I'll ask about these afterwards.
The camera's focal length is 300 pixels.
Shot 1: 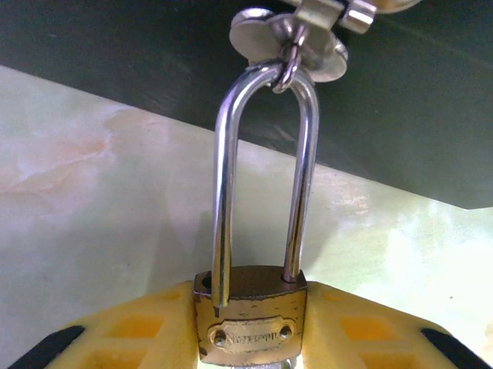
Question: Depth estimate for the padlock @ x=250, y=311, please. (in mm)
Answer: 76 mm.

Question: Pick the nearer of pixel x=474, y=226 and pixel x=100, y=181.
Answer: Pixel x=100, y=181.

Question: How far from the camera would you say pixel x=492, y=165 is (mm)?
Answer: 92 mm.

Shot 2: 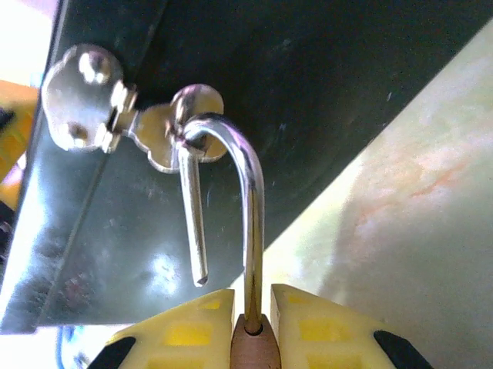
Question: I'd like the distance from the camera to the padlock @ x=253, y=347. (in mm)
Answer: 74 mm.

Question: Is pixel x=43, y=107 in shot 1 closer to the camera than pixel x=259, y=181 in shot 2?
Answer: No.

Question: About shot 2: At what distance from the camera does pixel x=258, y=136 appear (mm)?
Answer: 86 mm.

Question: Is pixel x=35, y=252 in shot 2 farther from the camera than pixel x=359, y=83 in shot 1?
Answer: Yes.

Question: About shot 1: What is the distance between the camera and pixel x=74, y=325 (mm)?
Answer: 63 mm.

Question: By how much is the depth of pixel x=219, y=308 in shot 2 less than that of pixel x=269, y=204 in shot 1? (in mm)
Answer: 34 mm.

